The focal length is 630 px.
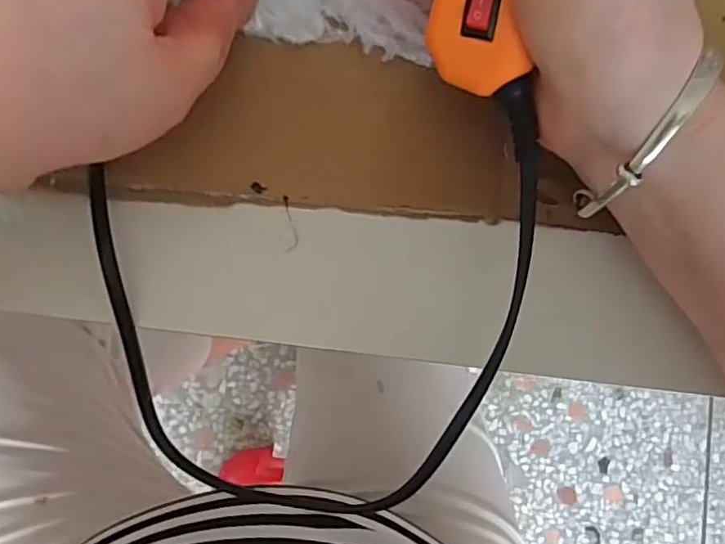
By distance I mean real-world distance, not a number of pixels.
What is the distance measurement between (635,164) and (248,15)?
13.9 cm

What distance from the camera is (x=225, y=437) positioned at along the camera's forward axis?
982 millimetres

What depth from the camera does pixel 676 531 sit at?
0.961 metres

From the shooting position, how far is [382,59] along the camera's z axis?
0.238 metres

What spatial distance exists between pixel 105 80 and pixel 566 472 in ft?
3.180

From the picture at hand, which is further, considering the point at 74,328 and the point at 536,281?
the point at 74,328

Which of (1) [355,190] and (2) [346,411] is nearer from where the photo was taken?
(1) [355,190]

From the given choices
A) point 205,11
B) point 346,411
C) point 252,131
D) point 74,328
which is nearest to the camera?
point 205,11

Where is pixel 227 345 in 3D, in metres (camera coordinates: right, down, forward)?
(-0.204, 0.119, 0.992)

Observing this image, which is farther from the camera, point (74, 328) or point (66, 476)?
point (74, 328)

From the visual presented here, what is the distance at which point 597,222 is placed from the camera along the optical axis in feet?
0.746

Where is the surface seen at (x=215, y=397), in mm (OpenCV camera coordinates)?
(-225, 201, 992)

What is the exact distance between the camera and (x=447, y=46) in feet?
0.673

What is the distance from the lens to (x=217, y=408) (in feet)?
3.249

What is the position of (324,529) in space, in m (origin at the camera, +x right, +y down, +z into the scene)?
(-0.018, 0.128, 0.301)

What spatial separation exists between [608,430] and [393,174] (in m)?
0.898

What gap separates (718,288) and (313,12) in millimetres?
172

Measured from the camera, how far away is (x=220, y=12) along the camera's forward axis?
214 mm

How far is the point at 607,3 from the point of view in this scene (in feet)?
0.552

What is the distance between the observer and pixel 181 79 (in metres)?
0.200

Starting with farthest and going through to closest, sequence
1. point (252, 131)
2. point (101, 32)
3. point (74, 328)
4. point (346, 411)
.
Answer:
1. point (74, 328)
2. point (346, 411)
3. point (252, 131)
4. point (101, 32)

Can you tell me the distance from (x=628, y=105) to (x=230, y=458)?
0.911m
